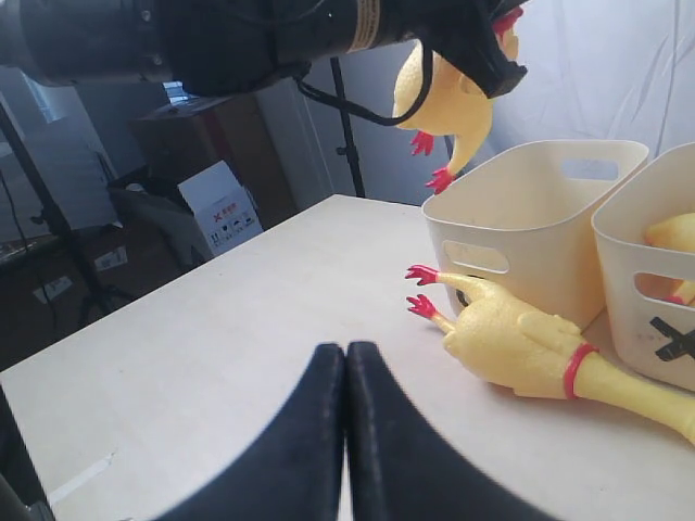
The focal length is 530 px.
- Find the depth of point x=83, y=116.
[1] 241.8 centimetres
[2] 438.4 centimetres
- 1
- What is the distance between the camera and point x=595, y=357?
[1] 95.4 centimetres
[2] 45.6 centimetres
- 2
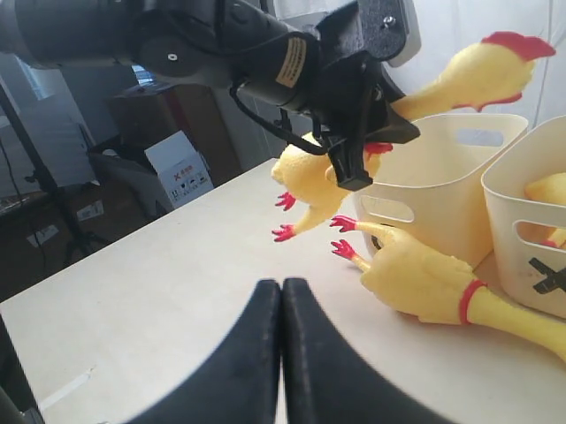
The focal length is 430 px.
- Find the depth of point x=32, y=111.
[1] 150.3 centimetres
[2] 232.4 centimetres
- 2
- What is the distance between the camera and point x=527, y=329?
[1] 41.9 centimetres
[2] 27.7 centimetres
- 1
